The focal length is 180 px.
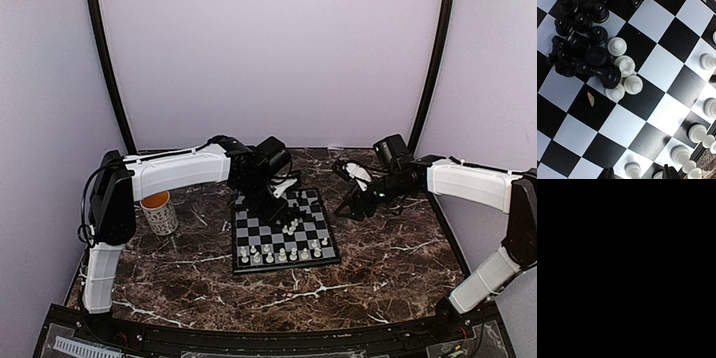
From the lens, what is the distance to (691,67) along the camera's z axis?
0.156 m

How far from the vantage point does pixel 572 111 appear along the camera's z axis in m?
0.150

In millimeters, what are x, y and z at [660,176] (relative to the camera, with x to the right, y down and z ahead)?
(34, 89, 163)

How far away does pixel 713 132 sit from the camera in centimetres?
16.8

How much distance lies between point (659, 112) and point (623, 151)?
50 millimetres

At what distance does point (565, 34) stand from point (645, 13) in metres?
0.071

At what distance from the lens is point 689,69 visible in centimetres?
15.6

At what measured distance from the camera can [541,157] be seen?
153mm

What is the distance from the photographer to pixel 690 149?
0.168m

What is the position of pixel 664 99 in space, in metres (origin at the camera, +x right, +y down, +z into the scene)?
(0.034, 0.009, 0.157)

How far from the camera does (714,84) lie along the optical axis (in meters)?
0.161

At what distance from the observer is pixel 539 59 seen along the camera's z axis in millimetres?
140

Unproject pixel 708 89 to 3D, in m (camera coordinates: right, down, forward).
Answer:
(0.081, 0.001, 0.161)

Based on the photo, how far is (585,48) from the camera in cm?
12.2

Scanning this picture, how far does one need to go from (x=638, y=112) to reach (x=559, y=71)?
7.7 cm

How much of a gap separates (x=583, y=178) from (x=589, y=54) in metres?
0.126

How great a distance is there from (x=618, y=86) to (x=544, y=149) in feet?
0.314

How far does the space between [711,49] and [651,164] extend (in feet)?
0.422
